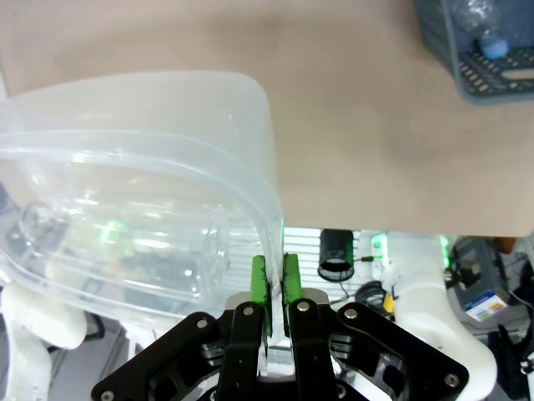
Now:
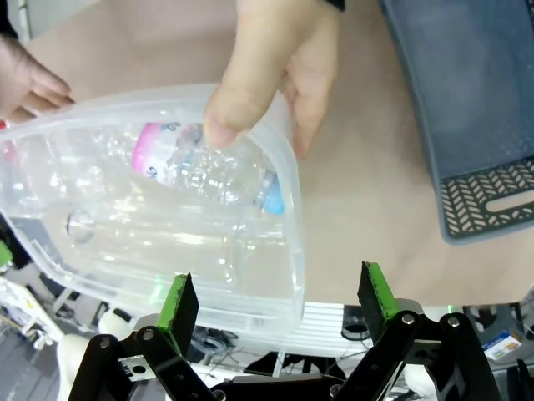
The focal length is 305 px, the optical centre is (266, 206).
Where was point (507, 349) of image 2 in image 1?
[492, 310]
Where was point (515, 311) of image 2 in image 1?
[498, 270]
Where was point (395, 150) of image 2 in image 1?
[383, 11]
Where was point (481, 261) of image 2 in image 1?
[487, 173]
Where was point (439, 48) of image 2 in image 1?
out of view
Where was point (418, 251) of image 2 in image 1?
[414, 151]
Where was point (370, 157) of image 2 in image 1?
[353, 18]
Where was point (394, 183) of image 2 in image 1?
[383, 53]
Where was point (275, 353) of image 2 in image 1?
hidden
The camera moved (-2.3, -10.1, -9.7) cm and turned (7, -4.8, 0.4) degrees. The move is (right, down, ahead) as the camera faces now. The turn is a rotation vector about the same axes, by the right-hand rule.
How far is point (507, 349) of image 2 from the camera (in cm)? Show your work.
In image 1: (492, 310)
Lens distortion: too large to triangulate
Depth by eye: about 116.7 cm
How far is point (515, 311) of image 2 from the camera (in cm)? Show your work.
In image 1: (498, 270)
Lens distortion: too large to triangulate
Depth by eye: about 127.8 cm
